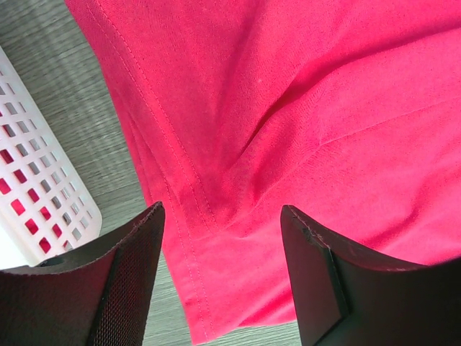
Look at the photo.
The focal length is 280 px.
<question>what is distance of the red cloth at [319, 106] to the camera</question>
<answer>It's about 161 mm away.</answer>
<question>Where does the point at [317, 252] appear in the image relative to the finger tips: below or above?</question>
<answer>In the image, the point at [317, 252] is below the finger tips.</answer>
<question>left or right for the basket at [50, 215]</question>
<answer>Left for the basket at [50, 215].</answer>
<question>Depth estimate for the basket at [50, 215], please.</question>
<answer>Approximately 140 mm.</answer>
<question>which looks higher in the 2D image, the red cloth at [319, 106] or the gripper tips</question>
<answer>The red cloth at [319, 106] is higher in the 2D image.</answer>
